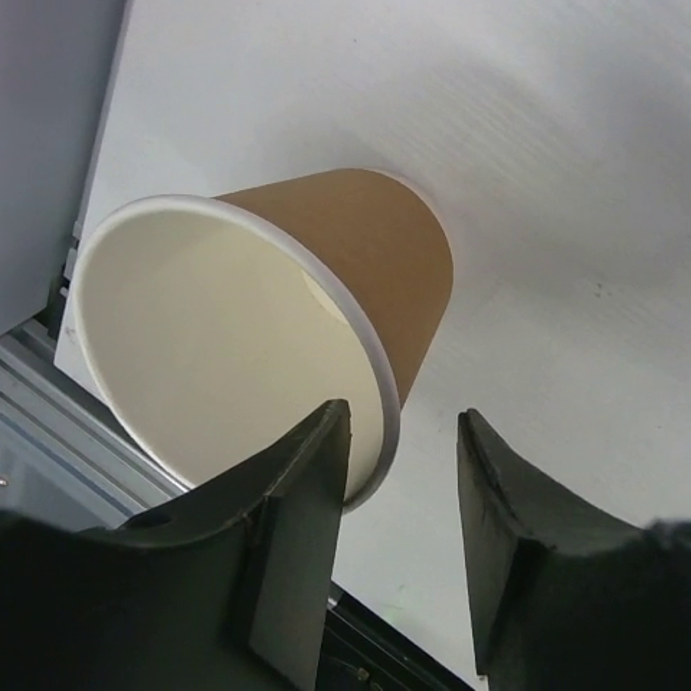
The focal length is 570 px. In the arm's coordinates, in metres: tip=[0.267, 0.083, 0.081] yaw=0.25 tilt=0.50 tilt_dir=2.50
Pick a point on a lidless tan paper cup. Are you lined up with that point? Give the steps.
Lidless tan paper cup: pixel (236, 310)
Going straight down, the gripper lands at: (401, 417)
Gap right in the picture ≈ -0.063 m
Gap up in the picture ≈ 0.013 m
Picture right, in the arm's axes = (cos(yaw), sin(yaw)) = (cos(0.25), sin(0.25)) = (0.969, 0.247)
Picture up, in the arm's axes = (-sin(yaw), cos(yaw)) = (-0.247, 0.969)
Move = gap right · picture right + gap up · picture up = -0.063 · (0.969, 0.247) + 0.013 · (-0.247, 0.969) = (-0.064, -0.003) m
Goal = tip + move = (0.267, 0.083) + (-0.064, -0.003) = (0.203, 0.080) m
Length of the move = √((-0.064)² + (-0.003)²) = 0.064 m
Lined up (within 0.02 m)? 0.064 ≥ 0.02, so no
